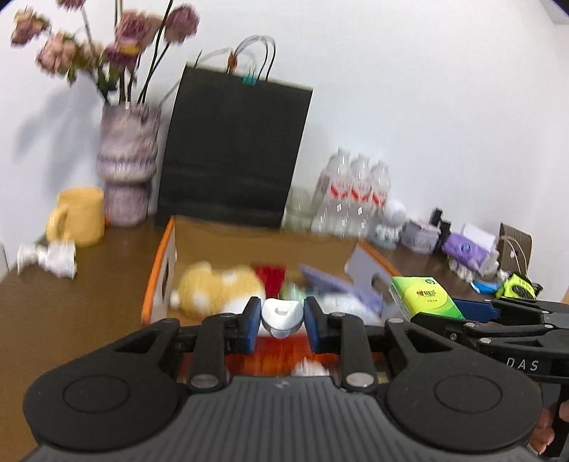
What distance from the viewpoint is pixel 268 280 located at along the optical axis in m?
0.344

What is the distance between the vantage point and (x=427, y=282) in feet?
0.706

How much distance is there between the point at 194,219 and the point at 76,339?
1.086 ft

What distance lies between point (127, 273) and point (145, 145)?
0.243 m

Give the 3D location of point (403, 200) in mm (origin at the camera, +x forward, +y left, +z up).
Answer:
(759, -373, 114)

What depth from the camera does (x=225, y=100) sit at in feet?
1.428

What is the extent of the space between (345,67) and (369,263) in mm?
478

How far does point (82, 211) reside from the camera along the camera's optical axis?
1.127ft

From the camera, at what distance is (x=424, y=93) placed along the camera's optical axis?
2.034 feet

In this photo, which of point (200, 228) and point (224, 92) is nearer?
point (200, 228)

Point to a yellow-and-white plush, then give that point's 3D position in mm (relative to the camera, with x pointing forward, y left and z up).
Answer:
(217, 290), at (284, 73, -58)

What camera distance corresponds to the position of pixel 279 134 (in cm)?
47.9

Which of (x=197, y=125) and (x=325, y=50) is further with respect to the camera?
(x=325, y=50)

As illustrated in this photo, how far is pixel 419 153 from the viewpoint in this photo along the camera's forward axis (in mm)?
702

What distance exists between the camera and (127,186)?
44.6 centimetres

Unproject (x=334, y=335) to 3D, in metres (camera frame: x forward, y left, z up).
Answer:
(0.096, -0.020, -0.038)

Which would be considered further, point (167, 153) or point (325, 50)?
point (325, 50)

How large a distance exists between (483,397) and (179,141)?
509 mm
